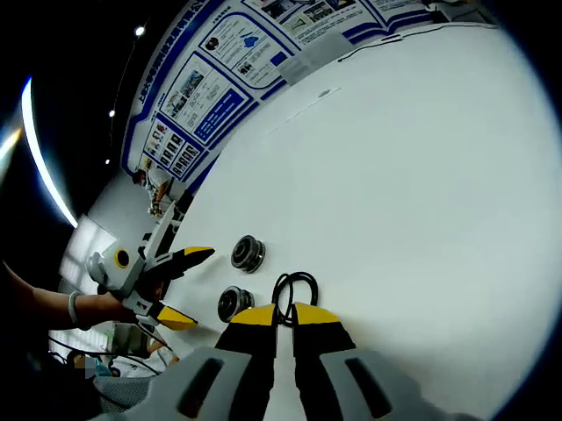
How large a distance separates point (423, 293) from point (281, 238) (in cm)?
14.8

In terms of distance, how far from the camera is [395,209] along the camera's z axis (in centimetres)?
12.4

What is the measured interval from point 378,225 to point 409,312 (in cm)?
6.9

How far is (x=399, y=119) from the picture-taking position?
0.554 feet

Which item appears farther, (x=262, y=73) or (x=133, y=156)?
(x=133, y=156)

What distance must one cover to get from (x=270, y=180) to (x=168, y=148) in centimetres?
324.8

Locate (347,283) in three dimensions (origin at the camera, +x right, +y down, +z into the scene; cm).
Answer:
(4.4, 4.7, 12.1)

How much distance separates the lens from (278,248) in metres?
0.193

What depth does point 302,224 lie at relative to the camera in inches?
7.44

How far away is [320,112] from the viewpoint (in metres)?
0.336

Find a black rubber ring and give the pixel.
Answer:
(294, 276)

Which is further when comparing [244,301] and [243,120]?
[243,120]

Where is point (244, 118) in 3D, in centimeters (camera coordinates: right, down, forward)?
(-52.1, -128.5, 216.4)

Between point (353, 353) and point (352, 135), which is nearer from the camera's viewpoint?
point (353, 353)

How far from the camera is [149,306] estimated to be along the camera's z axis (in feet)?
0.536

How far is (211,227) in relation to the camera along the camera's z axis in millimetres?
380

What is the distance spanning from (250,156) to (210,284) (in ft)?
1.142

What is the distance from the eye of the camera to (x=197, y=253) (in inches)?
9.79
